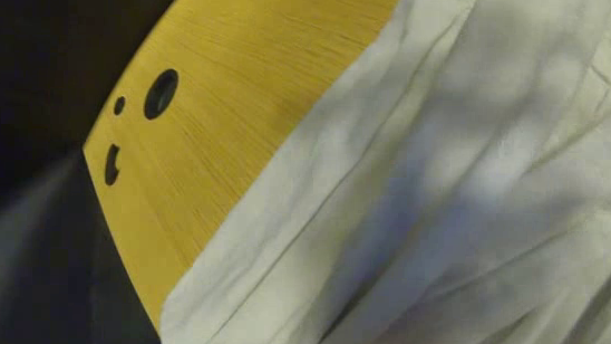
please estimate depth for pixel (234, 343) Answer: Its depth is about 17.1cm.
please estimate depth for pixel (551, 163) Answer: Its depth is about 11.2cm.
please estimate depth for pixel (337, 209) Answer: Its depth is about 16.2cm.
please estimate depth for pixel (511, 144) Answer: Its depth is about 11.8cm.
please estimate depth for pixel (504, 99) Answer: Its depth is about 12.5cm.
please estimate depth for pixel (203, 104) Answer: Its depth is about 27.9cm.
